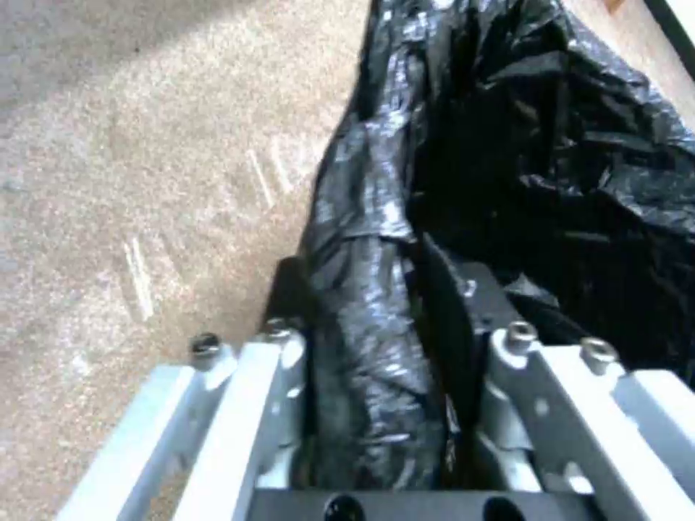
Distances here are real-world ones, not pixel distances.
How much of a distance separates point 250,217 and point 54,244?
17.1 centimetres

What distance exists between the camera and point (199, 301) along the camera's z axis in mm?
336

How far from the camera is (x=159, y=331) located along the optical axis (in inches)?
12.38

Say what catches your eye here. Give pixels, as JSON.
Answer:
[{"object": "black bag", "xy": [377, 340]}]

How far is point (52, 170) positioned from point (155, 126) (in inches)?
3.69

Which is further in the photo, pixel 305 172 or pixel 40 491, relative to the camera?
pixel 305 172

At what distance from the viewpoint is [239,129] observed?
0.401 m

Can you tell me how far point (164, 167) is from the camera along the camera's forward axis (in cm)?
35.7

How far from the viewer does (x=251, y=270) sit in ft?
1.199

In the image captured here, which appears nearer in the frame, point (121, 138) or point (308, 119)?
point (121, 138)

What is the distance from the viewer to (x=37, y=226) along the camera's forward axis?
1.005 ft

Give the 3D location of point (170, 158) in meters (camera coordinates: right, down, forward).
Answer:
(-0.181, -0.077, 0.362)

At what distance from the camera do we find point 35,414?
269 mm

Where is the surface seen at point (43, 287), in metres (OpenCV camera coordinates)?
(-0.254, 0.018, 0.295)

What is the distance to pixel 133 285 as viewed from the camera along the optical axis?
0.316 m

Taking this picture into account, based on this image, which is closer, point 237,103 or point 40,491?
point 40,491

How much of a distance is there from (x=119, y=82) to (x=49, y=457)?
0.272 m

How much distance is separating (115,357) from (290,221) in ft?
0.627
